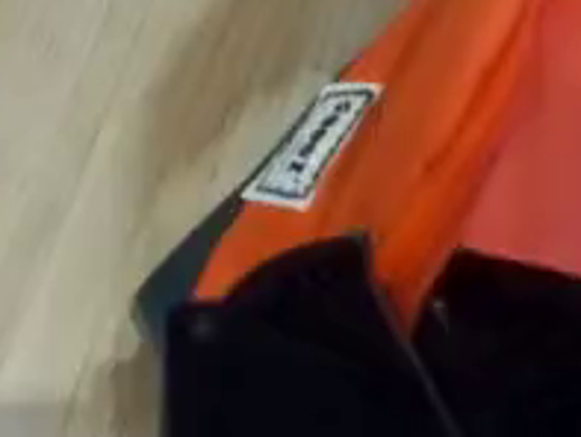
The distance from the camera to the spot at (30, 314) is 274 millimeters.
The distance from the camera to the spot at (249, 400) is 130 millimeters.
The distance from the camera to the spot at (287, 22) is 311 millimeters.
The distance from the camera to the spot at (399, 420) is 125 millimeters.
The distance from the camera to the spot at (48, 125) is 290 millimeters.
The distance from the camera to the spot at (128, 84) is 297 millimeters.
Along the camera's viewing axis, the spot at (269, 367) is 136 millimeters out.
